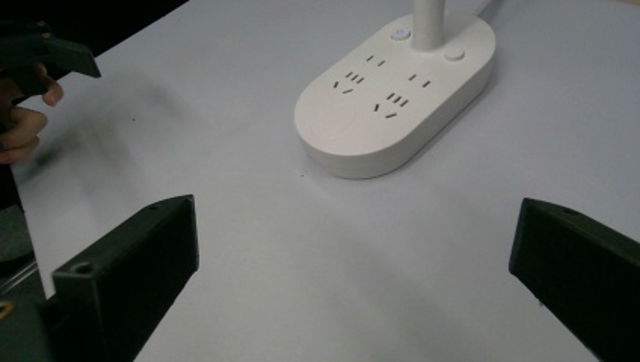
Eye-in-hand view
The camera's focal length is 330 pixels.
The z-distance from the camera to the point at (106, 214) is 28.7cm.
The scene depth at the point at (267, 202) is 25.1cm.
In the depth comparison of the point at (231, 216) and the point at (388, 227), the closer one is the point at (388, 227).
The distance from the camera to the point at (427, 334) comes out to 17.7cm.
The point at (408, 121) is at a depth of 22.2cm.
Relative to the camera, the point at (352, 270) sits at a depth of 20.7cm.
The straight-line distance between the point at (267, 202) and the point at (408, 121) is 11.8cm.
